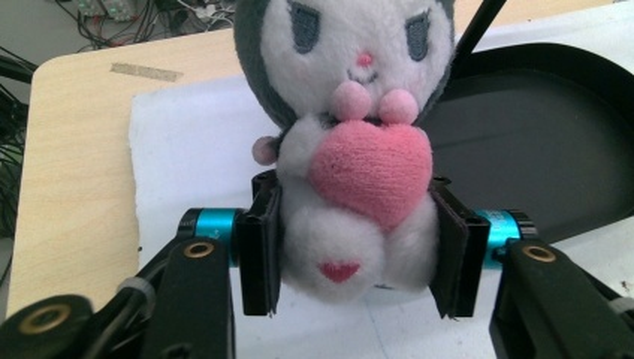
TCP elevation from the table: 11.8 cm
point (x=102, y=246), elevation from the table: 0.0 cm
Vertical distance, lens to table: 22.2 cm
